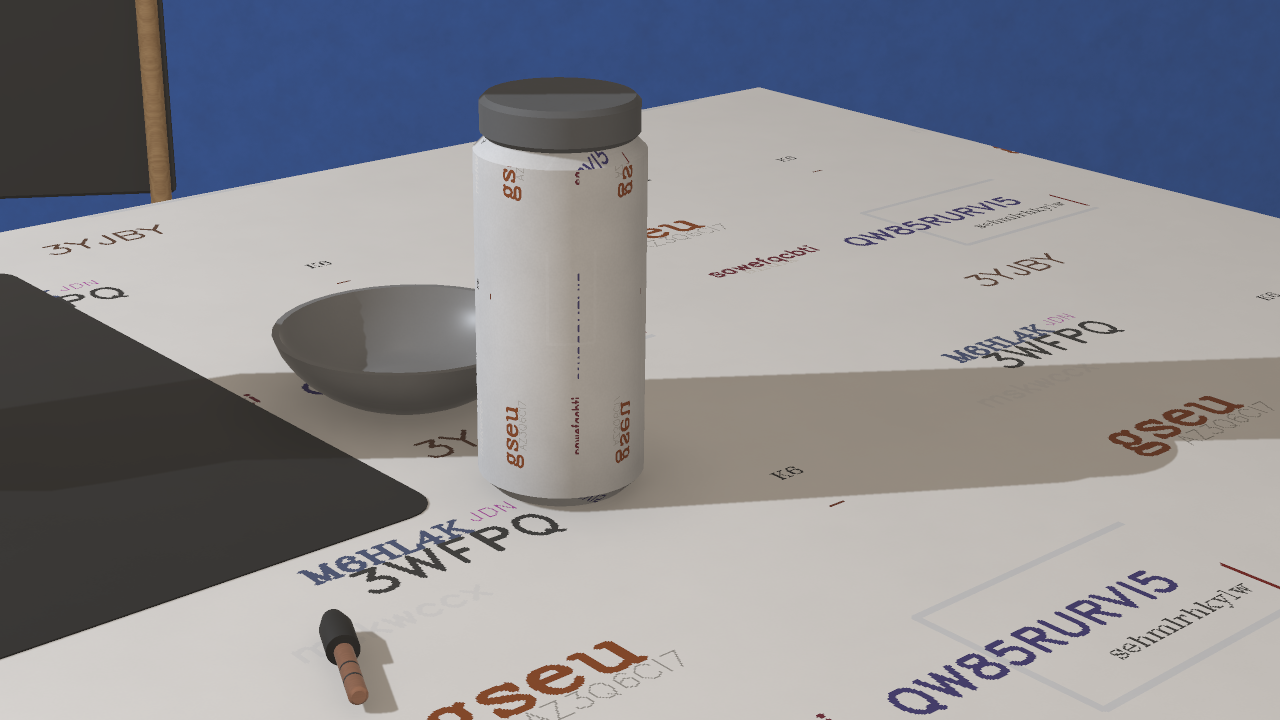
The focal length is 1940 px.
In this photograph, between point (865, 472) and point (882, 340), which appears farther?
point (882, 340)

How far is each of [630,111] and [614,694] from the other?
21.1 centimetres

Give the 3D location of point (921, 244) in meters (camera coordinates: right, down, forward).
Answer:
(0.152, -0.062, 1.051)

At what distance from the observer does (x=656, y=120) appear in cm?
130.6

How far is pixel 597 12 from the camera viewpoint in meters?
3.779

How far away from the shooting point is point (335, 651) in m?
0.614

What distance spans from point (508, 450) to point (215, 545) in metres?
0.112

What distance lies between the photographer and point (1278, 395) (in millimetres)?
849

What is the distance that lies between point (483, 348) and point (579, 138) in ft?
0.303

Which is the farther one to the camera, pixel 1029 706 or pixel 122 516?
pixel 122 516

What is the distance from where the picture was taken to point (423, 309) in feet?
2.883

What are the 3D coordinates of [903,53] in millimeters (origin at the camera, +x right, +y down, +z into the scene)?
(532, -619, 3923)

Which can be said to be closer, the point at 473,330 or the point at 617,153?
the point at 617,153

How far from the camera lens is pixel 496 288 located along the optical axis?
70.6cm

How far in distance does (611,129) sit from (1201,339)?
365 millimetres

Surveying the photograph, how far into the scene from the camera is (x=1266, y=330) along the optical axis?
928mm

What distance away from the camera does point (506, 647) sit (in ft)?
2.073
